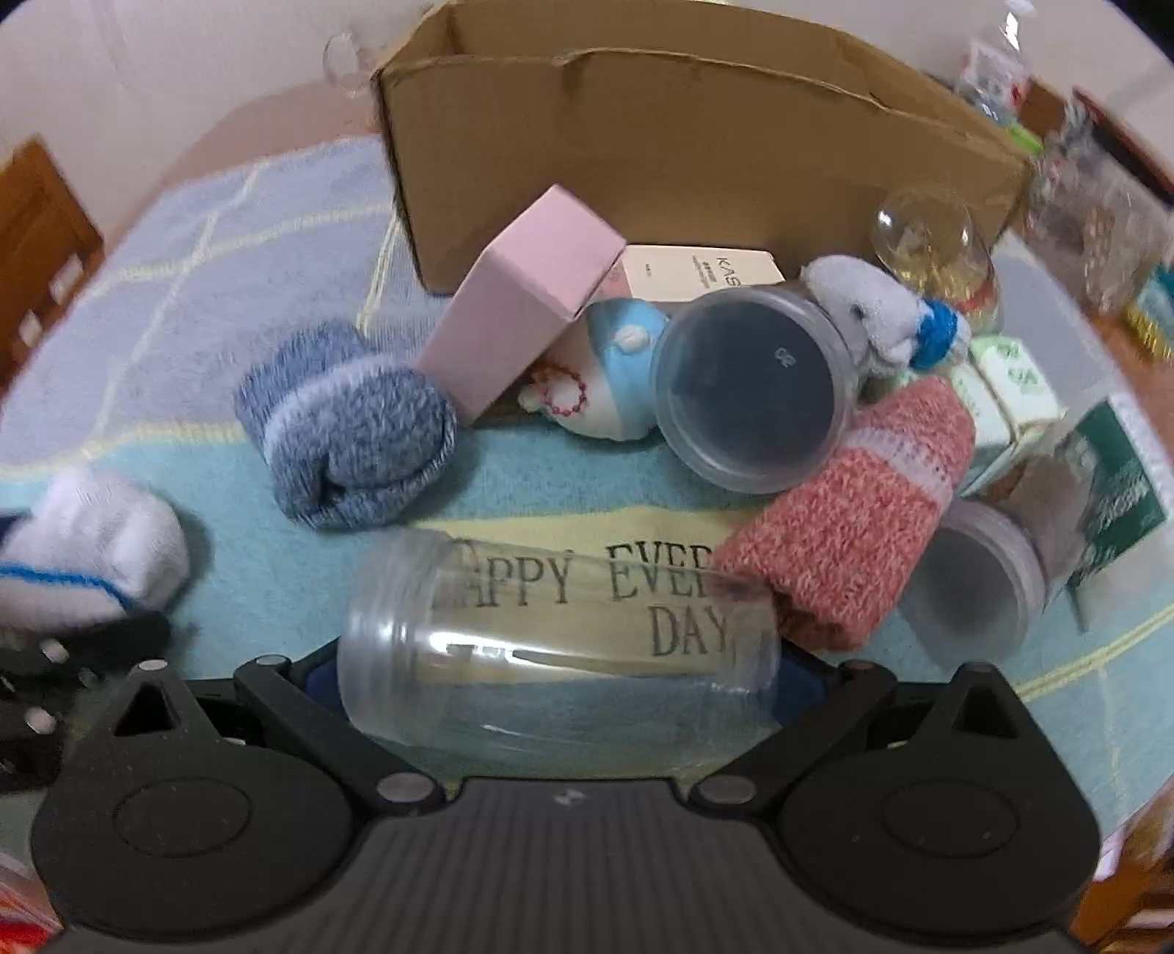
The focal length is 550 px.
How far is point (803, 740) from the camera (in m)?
0.07
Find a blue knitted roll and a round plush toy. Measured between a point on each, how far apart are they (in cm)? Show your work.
Blue knitted roll: pixel (352, 432), depth ≈ 13.7 cm
Round plush toy: pixel (593, 379), depth ≈ 15.3 cm
Difference in the image plane ≈ 6.7 cm
Depth difference = 15.3 − 13.7 = 1.6 cm
Distance = √(difference in the image plane² + depth difference²) = √(6.7² + 1.6²) = 6.9 cm
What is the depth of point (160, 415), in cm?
19.0
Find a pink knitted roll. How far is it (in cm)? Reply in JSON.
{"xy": [841, 541], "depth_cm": 10.9}
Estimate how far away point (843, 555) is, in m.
0.11
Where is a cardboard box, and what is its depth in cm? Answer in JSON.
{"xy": [698, 124], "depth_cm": 15.3}
